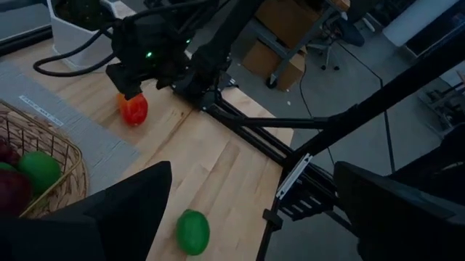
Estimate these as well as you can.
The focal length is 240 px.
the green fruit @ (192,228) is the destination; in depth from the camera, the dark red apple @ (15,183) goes farther
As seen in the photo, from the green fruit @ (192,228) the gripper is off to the right.
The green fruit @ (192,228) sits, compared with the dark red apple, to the right in the photo.
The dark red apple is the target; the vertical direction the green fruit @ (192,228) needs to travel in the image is up.
